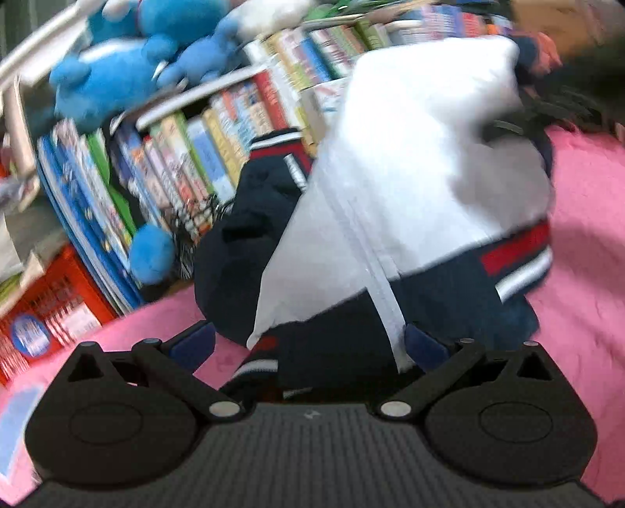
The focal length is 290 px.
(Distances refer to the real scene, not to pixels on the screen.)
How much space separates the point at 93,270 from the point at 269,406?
39.4 centimetres

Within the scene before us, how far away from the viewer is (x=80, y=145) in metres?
0.278

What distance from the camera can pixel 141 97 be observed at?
31.9 cm

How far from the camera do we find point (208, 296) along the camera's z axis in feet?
0.887

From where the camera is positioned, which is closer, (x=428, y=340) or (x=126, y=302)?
(x=428, y=340)

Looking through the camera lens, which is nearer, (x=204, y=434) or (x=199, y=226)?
(x=204, y=434)

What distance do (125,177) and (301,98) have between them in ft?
0.940

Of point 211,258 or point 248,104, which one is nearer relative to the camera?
point 211,258

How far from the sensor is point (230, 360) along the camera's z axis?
0.728 feet

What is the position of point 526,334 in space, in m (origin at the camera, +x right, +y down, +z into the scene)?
(0.133, 0.051, 0.139)

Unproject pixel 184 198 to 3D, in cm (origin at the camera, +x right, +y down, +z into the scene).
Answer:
(-18.4, -7.9, 38.9)

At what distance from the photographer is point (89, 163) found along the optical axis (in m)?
0.293

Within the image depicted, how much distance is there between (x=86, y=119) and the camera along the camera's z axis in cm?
28.3

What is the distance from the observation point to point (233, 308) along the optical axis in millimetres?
252

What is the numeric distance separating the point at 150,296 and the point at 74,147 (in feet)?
0.784

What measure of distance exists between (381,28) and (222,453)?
0.596m

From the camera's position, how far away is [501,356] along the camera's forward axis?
78mm
